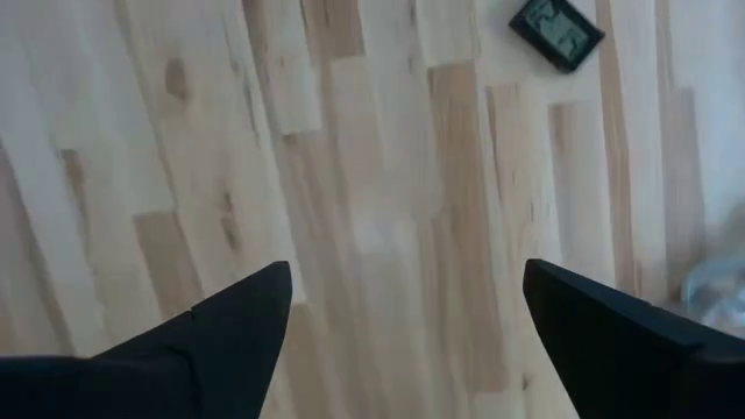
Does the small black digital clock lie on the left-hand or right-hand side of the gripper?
right
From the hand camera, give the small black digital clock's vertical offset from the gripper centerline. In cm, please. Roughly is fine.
up by 9 cm
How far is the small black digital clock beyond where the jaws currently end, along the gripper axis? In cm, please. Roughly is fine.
about 21 cm
